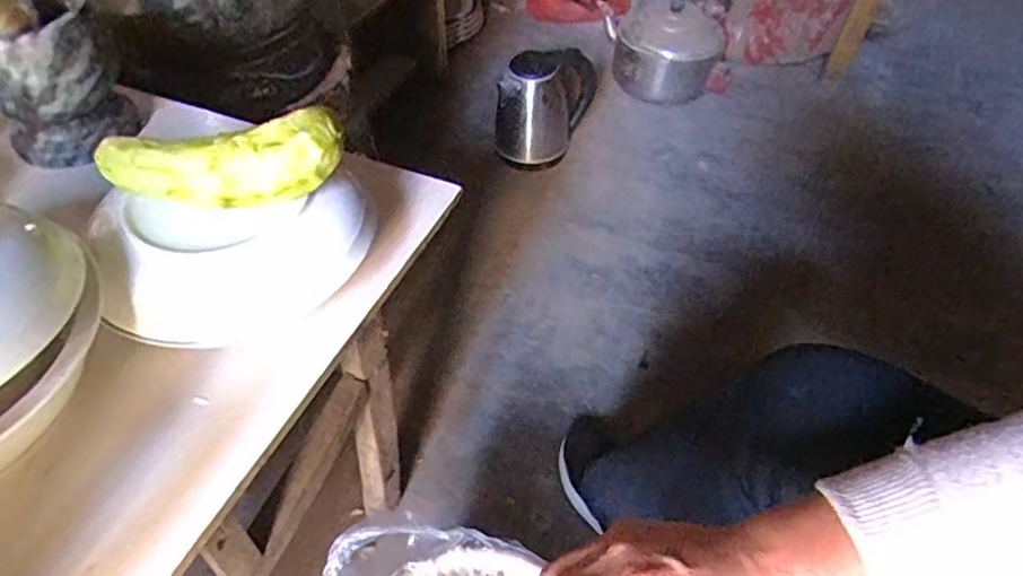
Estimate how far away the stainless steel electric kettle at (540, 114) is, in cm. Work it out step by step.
Endpoints: (545, 50), (545, 166)
True size ≈ 24.2 cm
Size in the image = 166 - 50 = 116 px
Focal length ≈ 660 px
Distance from the camera = focal length * true size / size in the image = 660 * 24.2 / 116 = 137.7 cm
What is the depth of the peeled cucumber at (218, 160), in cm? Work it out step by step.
Endpoints: (100, 174), (342, 136)
True size ≈ 15.4 cm
Size in the image = sqrt((342 - 100)^2 + (174 - 136)^2) = 245 px
Distance from the camera = focal length * true size / size in the image = 660 * 15.4 / 245 = 41.5 cm
